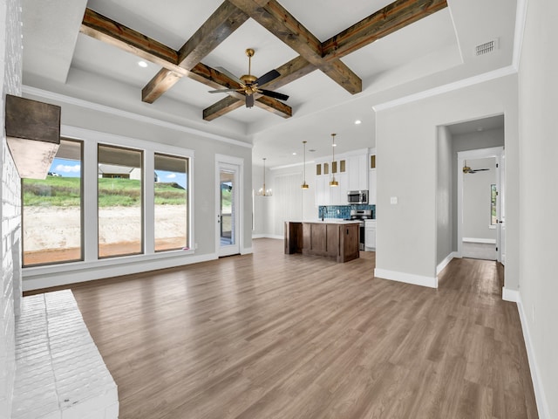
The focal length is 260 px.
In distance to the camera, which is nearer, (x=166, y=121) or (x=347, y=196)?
(x=166, y=121)

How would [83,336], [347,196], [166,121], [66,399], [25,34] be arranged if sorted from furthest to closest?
[347,196] > [166,121] > [25,34] > [83,336] > [66,399]

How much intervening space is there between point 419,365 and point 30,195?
17.7ft

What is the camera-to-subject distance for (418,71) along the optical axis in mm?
3520

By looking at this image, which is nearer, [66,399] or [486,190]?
[66,399]

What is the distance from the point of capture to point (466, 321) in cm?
268

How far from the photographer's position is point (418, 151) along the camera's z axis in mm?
4008

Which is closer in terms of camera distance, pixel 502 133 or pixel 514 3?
pixel 514 3

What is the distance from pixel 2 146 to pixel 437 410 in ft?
7.76

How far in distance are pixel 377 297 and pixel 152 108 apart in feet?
15.9

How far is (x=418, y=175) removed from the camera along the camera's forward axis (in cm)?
399

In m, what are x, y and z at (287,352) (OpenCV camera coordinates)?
(0.07, 1.17, 2.11)

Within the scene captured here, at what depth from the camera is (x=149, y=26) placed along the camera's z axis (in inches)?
118

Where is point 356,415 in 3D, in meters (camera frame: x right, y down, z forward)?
(0.45, 1.19, 1.48)

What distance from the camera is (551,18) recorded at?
4.20ft

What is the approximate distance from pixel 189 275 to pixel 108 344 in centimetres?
236

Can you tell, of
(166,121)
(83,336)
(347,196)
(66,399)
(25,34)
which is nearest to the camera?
(66,399)

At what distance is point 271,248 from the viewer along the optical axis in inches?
310

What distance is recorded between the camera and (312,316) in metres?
2.79

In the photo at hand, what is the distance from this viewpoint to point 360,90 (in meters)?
4.06

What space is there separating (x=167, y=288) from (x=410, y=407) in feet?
11.1

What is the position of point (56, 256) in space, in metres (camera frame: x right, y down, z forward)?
(-3.54, 0.74, 4.07)

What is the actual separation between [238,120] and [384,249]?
4254 millimetres
